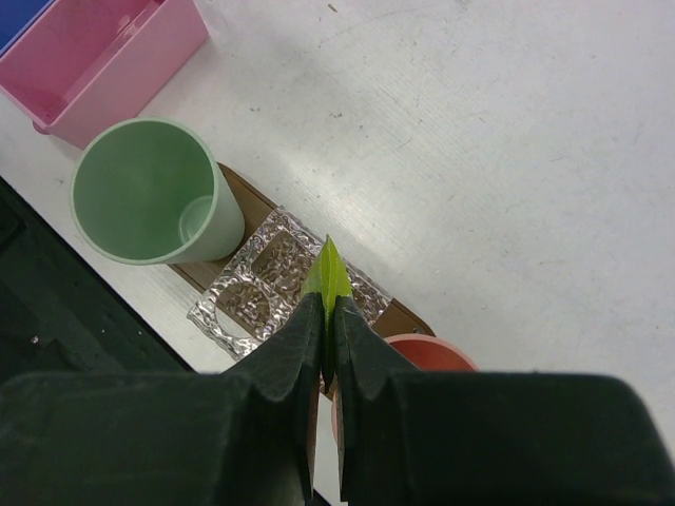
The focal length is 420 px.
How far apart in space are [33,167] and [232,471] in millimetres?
476

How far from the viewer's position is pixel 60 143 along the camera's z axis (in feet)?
1.323

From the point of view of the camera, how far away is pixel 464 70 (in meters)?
0.404

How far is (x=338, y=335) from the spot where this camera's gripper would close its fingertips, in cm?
4.7

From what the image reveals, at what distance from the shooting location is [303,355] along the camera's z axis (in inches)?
3.50

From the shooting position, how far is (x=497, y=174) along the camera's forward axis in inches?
15.46

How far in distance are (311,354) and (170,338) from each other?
332 mm

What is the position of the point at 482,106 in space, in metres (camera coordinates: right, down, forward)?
(0.143, -0.140, 0.400)

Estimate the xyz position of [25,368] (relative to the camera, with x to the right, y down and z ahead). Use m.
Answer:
(-0.285, 0.108, 0.377)

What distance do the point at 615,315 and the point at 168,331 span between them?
0.412 metres

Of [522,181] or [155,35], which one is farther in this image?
[522,181]

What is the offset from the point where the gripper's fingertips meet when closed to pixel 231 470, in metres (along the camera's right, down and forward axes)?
(-0.006, 0.000, -0.114)

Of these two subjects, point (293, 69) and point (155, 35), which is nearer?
point (155, 35)

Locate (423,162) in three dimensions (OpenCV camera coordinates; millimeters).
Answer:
(84, -84, 395)

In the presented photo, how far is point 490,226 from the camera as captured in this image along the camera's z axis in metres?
0.387

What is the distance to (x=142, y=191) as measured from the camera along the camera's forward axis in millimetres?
299

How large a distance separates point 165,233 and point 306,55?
0.728 ft

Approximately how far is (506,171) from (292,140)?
20.6 cm

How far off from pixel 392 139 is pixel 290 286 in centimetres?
19.7

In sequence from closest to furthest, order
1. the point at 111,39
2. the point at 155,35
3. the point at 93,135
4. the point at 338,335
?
the point at 338,335
the point at 155,35
the point at 93,135
the point at 111,39

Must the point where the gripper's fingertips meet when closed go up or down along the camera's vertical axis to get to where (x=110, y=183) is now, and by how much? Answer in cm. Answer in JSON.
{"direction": "up", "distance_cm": 6.2}

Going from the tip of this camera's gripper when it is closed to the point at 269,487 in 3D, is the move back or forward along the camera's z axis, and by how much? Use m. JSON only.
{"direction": "back", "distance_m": 0.094}

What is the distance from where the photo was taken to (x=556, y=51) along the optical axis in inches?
15.94

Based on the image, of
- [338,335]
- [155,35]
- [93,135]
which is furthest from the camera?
[93,135]

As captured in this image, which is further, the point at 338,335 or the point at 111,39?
the point at 111,39

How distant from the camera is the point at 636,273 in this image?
0.380m

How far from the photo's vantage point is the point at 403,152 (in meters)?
0.396
